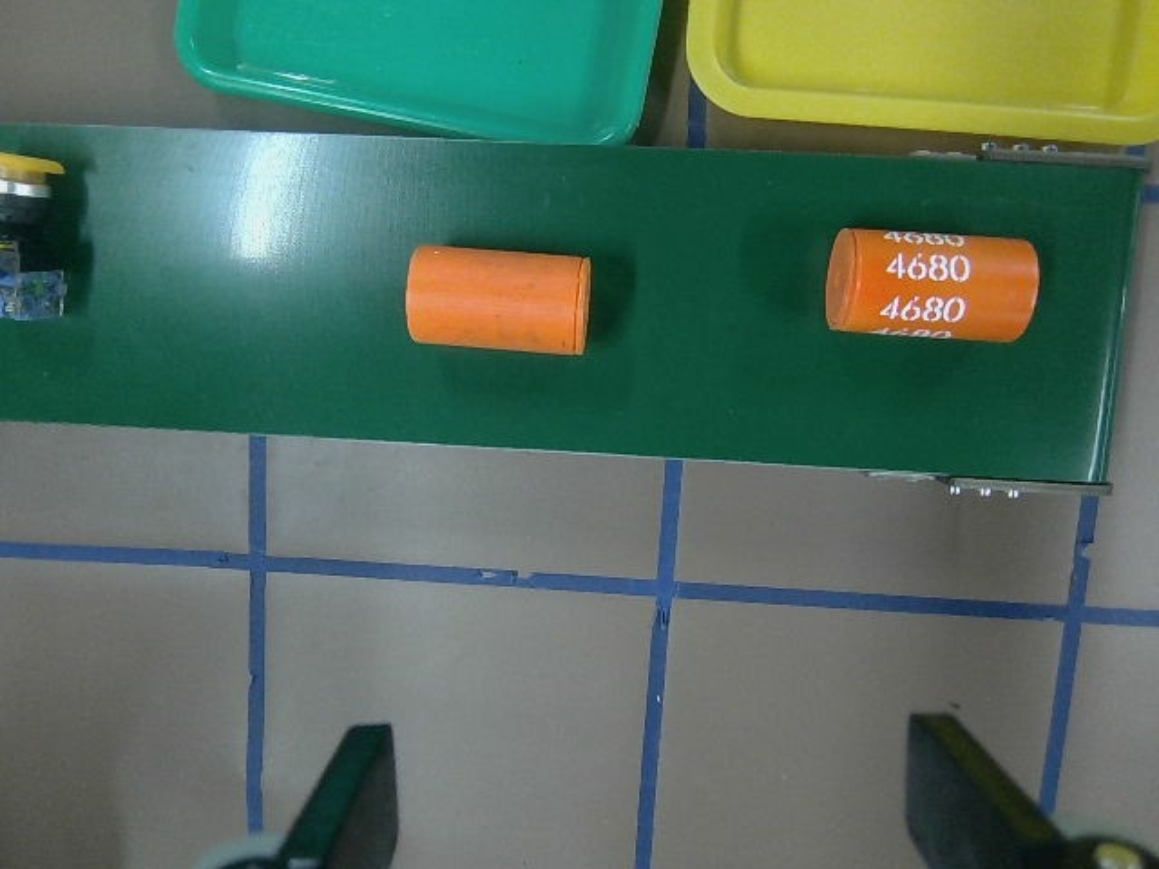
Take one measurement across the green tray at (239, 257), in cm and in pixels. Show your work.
Actual size ≈ 51.1 cm
Edge pixels: (74, 271), (1121, 327)
Size in pixels = √((1121 - 74)² + (327 - 271)²) = 1048 px
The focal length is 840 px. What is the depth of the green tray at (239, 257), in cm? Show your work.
Depth = focal length × actual size / size in pixels = 840 × 51.1 / 1048 = 41.0 cm
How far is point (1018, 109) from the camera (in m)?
0.430
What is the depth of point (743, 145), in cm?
46.4
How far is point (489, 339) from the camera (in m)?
0.382
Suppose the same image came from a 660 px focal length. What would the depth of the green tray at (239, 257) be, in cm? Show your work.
Depth = focal length × actual size / size in pixels = 660 × 51.1 / 1048 = 32.2 cm
